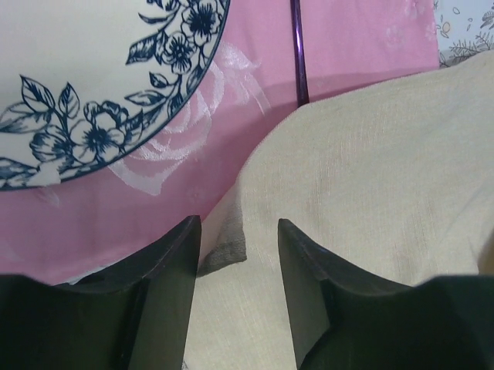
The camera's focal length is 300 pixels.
<question>To push the cloth at (380, 169) out of the shot without it ever being centred, should the camera turn right or left?
[1] left
[2] right</question>
<answer>1</answer>
<question>If a spotlight crossed the photo starting at the left edge, would it light the floral plate at (91, 95) before or after lighting the centre?
[1] before
[2] after</question>
<answer>1</answer>
